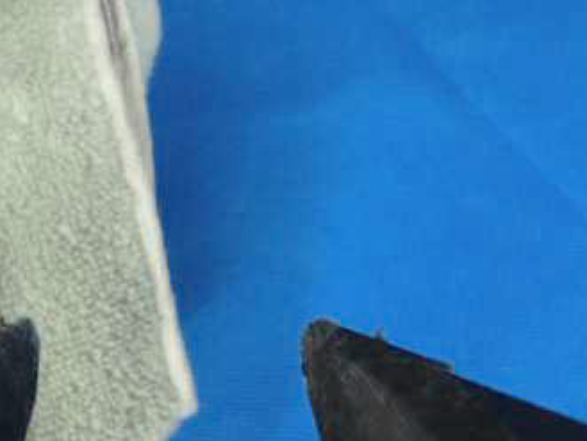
Q: distance from camera to pixel <436, 66>?
1) 9.1 centimeters
2) 21.7 centimeters
3) 14.0 centimeters
4) 33.5 centimeters
A: 4) 33.5 centimeters
Q: distance from camera to pixel <147, 322>?
1) 25.6 centimeters
2) 14.3 centimeters
A: 1) 25.6 centimeters
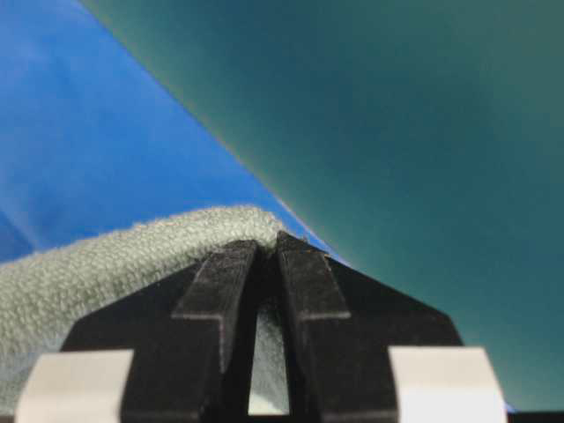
Q: distance from camera to pixel <116, 374>?
1) 5.1 centimeters
2) 7.7 centimeters
A: 2) 7.7 centimeters
Q: distance from camera to pixel <110, 404>?
1) 15.6 centimeters
2) 7.2 centimeters
A: 2) 7.2 centimeters
